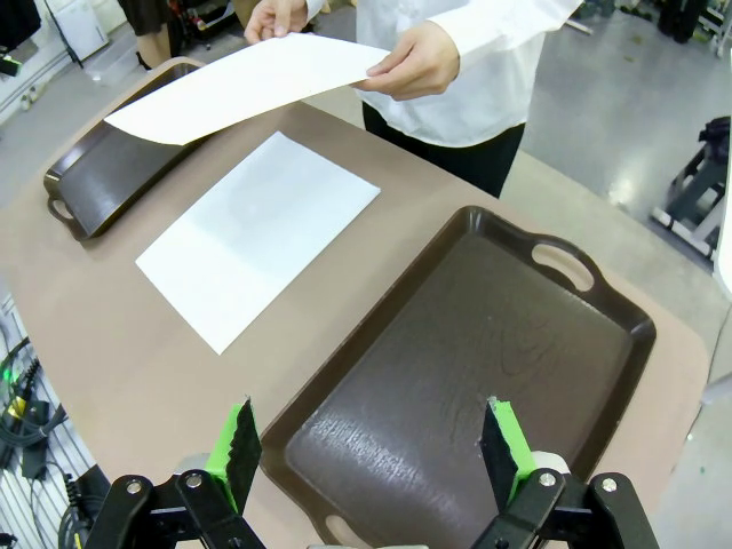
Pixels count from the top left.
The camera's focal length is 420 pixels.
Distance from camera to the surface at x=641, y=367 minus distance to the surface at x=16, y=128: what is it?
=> about -1938 mm
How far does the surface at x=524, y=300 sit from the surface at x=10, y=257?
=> about 808 mm
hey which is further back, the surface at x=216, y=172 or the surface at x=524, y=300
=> the surface at x=216, y=172
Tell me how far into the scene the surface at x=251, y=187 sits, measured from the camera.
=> about 522 mm
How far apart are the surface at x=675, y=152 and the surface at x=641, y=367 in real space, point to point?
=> about 1693 mm
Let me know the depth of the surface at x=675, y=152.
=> about 1419 mm
